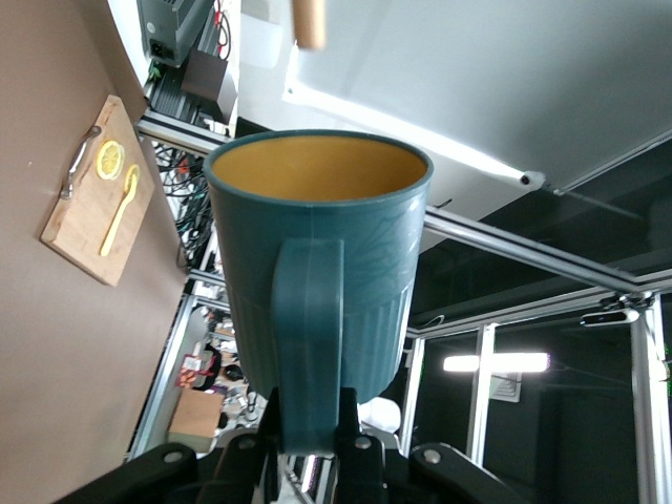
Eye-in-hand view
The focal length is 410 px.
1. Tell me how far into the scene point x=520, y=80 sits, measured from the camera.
Around 2.644 m.
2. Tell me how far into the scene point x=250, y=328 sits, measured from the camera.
Around 0.135 m.
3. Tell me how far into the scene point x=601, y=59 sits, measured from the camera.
Around 2.410 m.
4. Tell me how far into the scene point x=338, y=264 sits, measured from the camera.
Around 0.105 m.
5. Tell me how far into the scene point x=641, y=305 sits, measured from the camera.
Around 0.920 m.
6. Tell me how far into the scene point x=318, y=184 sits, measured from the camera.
Around 0.173 m.
